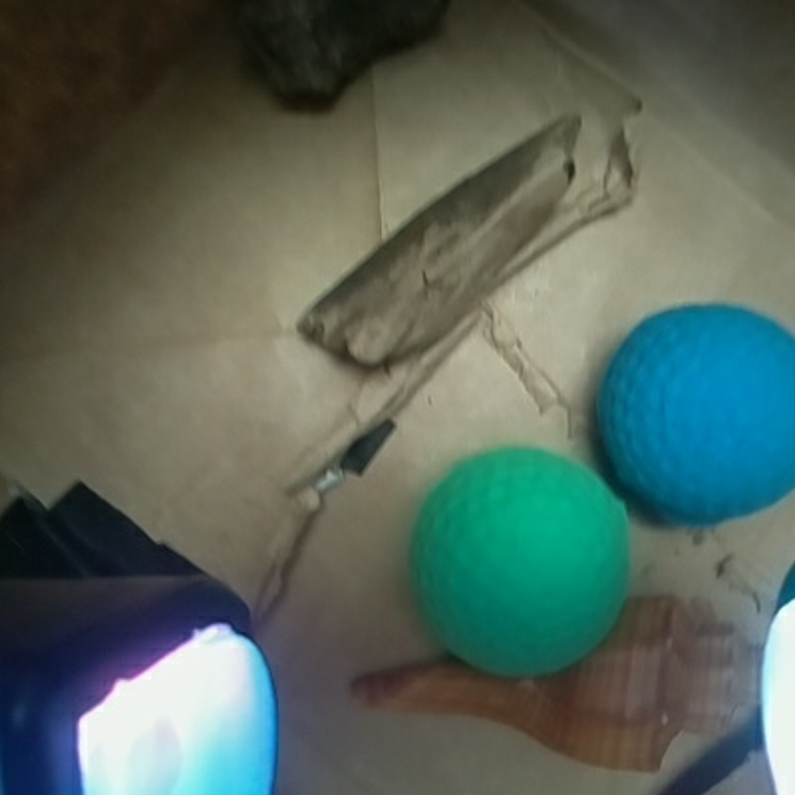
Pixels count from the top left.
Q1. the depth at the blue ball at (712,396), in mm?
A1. 107 millimeters

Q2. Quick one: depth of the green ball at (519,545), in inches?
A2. 4.2 inches

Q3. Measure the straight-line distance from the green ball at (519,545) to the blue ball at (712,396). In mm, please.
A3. 40 millimeters

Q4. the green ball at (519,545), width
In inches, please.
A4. 1.5 inches

